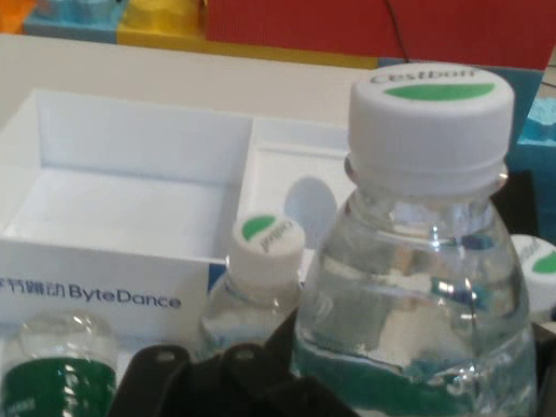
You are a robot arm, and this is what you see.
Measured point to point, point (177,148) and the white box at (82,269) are 19.7 centimetres apart.
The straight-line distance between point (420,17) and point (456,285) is 104.8 centimetres.
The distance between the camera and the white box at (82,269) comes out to 42.4 centimetres.
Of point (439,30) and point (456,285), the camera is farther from point (439,30).
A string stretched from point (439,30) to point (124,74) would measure 58.9 centimetres.
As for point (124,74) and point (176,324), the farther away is point (124,74).
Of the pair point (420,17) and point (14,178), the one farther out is point (420,17).
